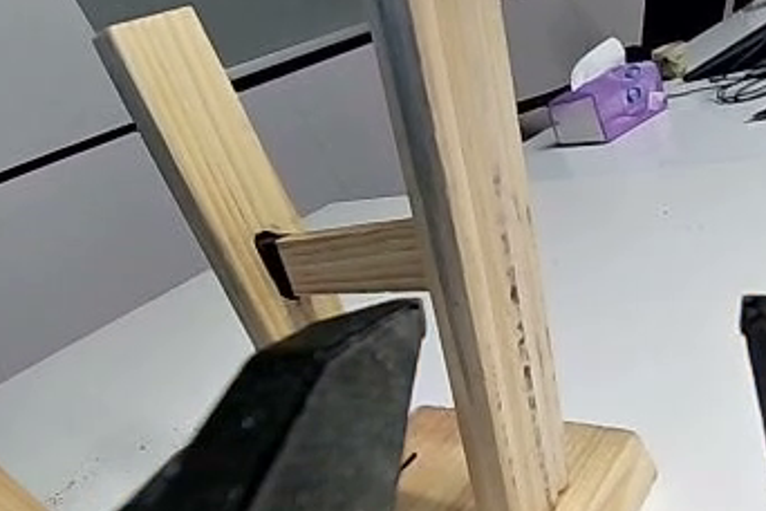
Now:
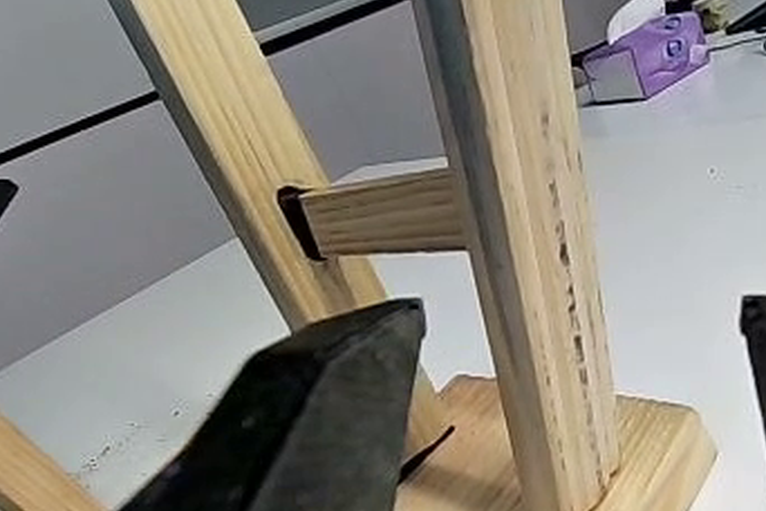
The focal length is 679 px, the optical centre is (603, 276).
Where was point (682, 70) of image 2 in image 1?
[640, 116]
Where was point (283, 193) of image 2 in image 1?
[260, 238]
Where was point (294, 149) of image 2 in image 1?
[272, 197]
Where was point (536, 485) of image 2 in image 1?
[490, 503]
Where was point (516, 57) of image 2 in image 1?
[471, 129]
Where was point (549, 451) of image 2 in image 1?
[501, 470]
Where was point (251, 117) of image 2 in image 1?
[233, 169]
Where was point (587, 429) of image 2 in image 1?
[536, 450]
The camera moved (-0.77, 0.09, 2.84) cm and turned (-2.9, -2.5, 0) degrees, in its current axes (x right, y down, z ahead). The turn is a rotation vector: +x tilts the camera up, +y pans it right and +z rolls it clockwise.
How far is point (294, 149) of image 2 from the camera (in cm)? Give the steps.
In image 1: (272, 197)
Lens distortion: small
Corrected for the turn = (272, 197) rotated by (2.9, 2.5, 0) degrees = (306, 164)
Shift in y = 164 − 149 = 15 px
Pixels from centre = 164 − 276 = -112 px
Depth = (focal length × move down − pixels from centre × move ahead) / shift = (679 × 0.09 − (-112) × 2.84) / 15 = (61.11 − (-318.08)) / 15 = 379.19 / 15 = 25.3 cm
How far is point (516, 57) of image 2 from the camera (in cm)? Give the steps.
In image 1: (471, 129)
Lens distortion: small
Corrected for the turn = (471, 129) rotated by (2.9, 2.5, 0) degrees = (500, 94)
Shift in y = 94 − 57 = 37 px
Pixels from centre = 94 − 276 = -182 px
Depth = (focal length × move down − pixels from centre × move ahead) / shift = (679 × 0.09 − (-182) × 2.84) / 37 = (61.11 − (-516.88)) / 37 = 577.99 / 37 = 15.6 cm
